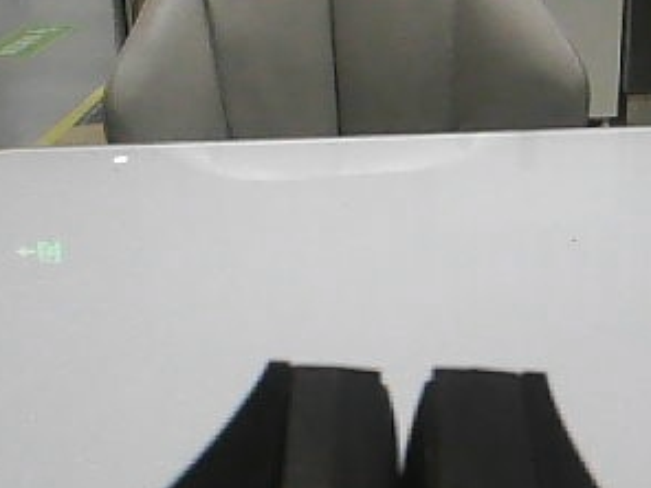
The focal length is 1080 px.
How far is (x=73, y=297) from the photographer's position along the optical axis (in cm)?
64.9

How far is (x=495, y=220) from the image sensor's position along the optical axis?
2.378ft

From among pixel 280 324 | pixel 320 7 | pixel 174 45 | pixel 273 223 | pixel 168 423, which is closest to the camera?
pixel 168 423

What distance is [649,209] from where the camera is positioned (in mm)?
724

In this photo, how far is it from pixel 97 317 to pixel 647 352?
0.991ft

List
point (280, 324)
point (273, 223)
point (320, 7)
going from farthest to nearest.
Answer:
1. point (320, 7)
2. point (273, 223)
3. point (280, 324)

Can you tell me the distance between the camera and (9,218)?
0.783 m

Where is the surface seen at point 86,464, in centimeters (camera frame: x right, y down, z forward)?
(-10.2, 9.5, 48.2)

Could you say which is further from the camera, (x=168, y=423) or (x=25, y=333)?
(x=25, y=333)

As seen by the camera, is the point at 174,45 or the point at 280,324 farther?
the point at 174,45

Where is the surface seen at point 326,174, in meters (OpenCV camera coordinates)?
(0.001, -0.054, 0.834)

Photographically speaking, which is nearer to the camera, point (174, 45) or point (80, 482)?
point (80, 482)

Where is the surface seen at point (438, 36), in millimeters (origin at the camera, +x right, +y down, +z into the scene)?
(121, -222, 1137)

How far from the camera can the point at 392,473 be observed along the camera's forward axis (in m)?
0.098

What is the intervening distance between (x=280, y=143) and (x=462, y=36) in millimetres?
308

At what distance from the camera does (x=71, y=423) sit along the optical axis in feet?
1.693

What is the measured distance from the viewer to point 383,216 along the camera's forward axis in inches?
29.41

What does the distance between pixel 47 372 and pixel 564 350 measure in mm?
263

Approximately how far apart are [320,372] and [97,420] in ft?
1.380

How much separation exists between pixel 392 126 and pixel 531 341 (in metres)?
0.641

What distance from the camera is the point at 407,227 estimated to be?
722mm

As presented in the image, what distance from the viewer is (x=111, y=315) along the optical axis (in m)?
0.623

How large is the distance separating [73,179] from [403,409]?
17.50 inches
